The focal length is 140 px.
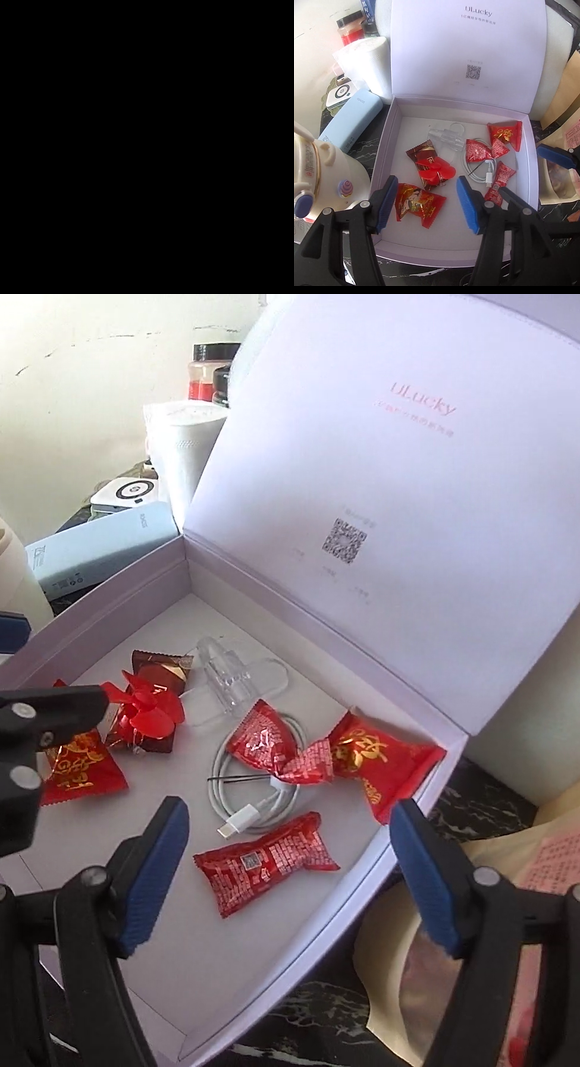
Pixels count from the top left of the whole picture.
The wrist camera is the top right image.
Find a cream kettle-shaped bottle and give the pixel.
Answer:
[300, 169]

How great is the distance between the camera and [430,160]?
192 mm

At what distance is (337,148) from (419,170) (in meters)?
0.112

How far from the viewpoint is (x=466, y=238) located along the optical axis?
0.162m

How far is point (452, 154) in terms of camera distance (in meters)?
0.207

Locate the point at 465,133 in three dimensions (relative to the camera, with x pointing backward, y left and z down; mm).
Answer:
(-222, -47, -15)

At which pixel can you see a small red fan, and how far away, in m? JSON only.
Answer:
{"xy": [438, 172], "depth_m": 0.171}

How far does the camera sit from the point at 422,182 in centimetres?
18.3

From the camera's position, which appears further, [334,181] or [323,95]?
[323,95]

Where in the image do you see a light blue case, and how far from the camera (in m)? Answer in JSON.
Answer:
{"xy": [350, 127], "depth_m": 0.193}

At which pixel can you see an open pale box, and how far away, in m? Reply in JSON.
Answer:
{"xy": [386, 154], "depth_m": 0.172}

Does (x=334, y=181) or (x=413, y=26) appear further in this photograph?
(x=413, y=26)

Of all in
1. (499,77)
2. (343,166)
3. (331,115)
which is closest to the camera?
(343,166)

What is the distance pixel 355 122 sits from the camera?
197 mm

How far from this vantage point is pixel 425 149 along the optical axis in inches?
7.86

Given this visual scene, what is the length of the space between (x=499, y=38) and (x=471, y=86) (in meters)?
0.079

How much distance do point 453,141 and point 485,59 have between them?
13.1 cm

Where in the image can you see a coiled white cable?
(482,170)

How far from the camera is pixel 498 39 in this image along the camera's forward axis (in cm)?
11.9

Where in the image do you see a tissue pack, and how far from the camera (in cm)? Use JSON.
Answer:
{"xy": [364, 64], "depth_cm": 14.5}

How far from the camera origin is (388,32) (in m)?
0.129

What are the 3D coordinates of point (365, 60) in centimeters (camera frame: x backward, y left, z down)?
(-14.0, 9.6, -11.2)

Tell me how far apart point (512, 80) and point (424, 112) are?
5.71 inches
